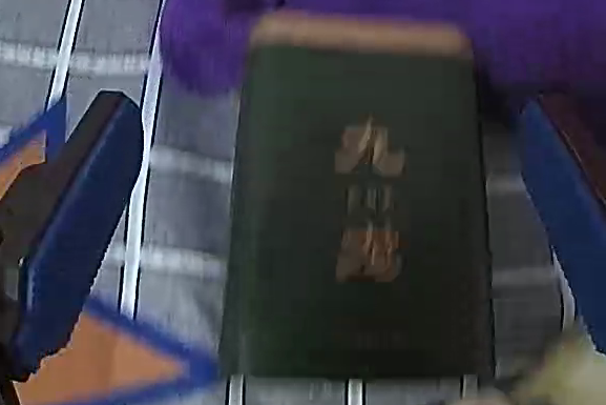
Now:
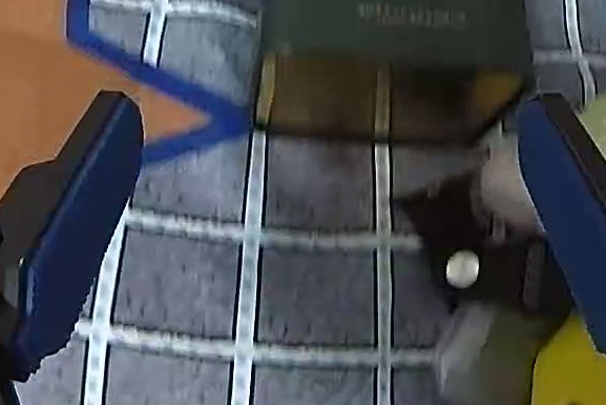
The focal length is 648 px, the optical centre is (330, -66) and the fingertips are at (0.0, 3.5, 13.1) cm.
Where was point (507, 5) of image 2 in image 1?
[470, 308]
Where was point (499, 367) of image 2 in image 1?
out of view
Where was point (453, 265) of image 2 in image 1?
out of view
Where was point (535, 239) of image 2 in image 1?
out of view
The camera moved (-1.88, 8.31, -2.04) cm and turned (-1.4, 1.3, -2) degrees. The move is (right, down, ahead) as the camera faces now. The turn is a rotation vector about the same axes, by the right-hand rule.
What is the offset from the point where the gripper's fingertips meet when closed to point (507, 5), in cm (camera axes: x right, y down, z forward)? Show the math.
In image 1: (470, 308)
Lens distortion: too large to triangulate
Depth by eye ≈ 18.4 cm
Right of the camera ≈ 5.2 cm
Down from the camera ≈ 2.1 cm
Offset = (right, down, depth) - fingertips = (5.2, 2.1, 18.4) - (0.0, 3.5, 13.1) = (5.2, -1.4, 5.3) cm
If I closed now, would that point be between the fingertips? no
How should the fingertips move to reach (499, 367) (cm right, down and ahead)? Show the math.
In image 1: out of view, so can't triangulate
Depth by eye ≈ 16.2 cm
Right of the camera ≈ 5.2 cm
Down from the camera ≈ 13.3 cm
Offset = (right, down, depth) - fingertips = (5.2, 13.3, 16.2) - (0.0, 3.5, 13.1) = (5.2, 9.8, 3.1) cm
If I closed now, would that point be between the fingertips? no
